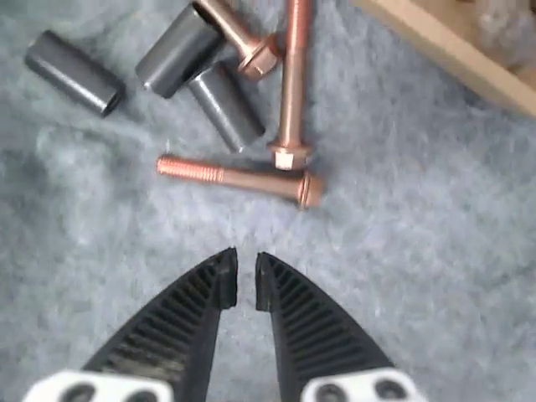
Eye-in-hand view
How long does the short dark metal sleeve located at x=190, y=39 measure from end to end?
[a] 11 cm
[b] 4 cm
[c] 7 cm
b
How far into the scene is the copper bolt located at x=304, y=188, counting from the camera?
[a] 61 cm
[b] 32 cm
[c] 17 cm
c
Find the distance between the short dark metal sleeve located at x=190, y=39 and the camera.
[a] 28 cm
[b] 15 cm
b
